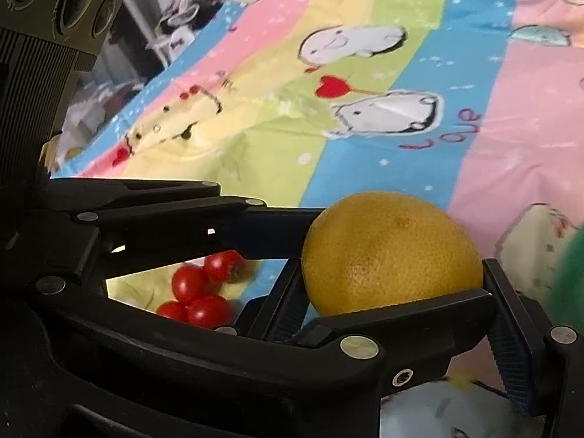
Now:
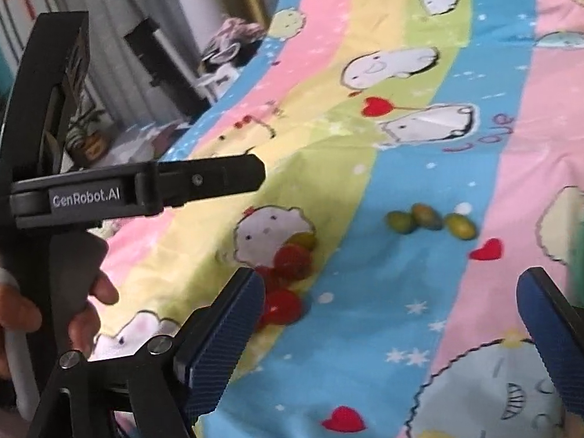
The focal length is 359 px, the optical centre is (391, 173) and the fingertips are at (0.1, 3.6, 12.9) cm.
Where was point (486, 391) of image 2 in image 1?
[429, 433]
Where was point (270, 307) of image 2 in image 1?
[196, 311]
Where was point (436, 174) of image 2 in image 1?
[389, 173]
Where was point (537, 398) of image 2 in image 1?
out of view
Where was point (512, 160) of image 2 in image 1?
[476, 164]
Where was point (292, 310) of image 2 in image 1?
[220, 316]
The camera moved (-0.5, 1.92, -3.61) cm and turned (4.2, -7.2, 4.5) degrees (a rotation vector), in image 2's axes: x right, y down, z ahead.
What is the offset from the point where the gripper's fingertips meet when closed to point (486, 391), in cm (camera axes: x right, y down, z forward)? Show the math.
Match in image 1: (429, 433)
Lens distortion: too large to triangulate
Depth by eye ≈ 17.0 cm
Right of the camera ≈ 5.4 cm
Down from the camera ≈ 12.3 cm
Offset = (right, down, depth) - fingertips = (5.4, 12.3, 17.0) - (0.1, 3.6, 12.9) = (5.3, 8.7, 4.1) cm
Would the fingertips close on that exact spot? no
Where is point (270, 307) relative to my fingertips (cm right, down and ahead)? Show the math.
Match in image 1: (196, 311)
Lens distortion: too large to triangulate
Depth by eye ≈ 24.9 cm
Right of the camera ≈ -9.2 cm
Down from the camera ≈ 10.2 cm
Offset = (right, down, depth) - fingertips = (-9.2, 10.2, 24.9) - (0.1, 3.6, 12.9) = (-9.3, 6.6, 12.0) cm
Would the fingertips close on that exact spot? no
